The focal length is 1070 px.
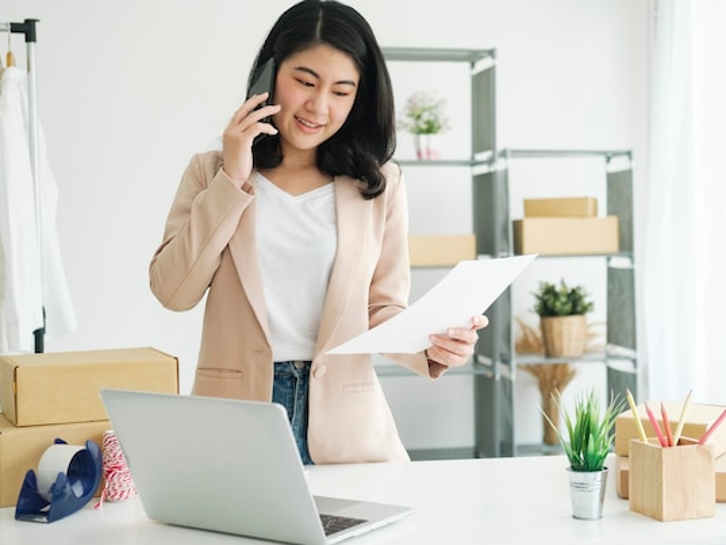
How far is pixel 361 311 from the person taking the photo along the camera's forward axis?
202 centimetres

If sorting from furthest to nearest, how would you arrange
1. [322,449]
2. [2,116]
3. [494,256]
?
[494,256] > [2,116] > [322,449]

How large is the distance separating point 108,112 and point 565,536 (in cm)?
325

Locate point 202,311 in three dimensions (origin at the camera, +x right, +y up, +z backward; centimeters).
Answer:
(-66, -16, -435)

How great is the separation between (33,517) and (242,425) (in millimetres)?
409

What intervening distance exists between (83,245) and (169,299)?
2.39m

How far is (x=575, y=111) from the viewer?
4627 mm

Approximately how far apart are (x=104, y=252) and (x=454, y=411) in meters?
1.63

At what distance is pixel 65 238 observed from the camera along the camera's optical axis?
4.27m

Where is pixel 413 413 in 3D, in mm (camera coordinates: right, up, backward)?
(215, -606, -4594)

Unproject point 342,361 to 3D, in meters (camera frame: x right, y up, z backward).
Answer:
(-0.04, -0.17, -2.00)

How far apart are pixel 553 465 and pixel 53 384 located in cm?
87

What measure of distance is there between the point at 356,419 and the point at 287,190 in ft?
1.58

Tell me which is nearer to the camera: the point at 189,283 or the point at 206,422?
the point at 206,422

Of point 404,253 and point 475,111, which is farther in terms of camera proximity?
point 475,111

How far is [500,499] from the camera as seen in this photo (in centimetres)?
166

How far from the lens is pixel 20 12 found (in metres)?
4.18

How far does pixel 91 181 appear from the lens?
4.28 metres

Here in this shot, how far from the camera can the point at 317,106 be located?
2.00m

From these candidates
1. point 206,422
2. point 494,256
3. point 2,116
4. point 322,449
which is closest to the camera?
point 206,422

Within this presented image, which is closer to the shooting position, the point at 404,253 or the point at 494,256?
the point at 404,253

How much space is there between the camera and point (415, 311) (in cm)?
166

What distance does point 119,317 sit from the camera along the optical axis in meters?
4.30
